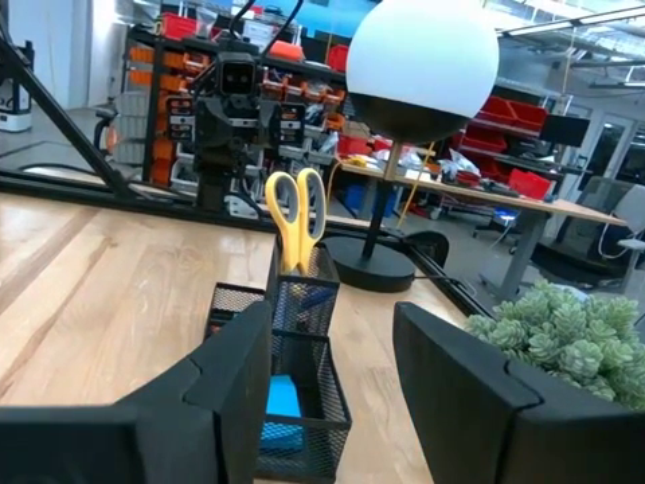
depth of the spot at pixel (450, 394) = 0.08 m
farther of the spot at pixel (317, 23) and the spot at pixel (61, 167) = the spot at pixel (317, 23)
d(the spot at pixel (317, 23), the spot at pixel (458, 233)) = 2.66 m
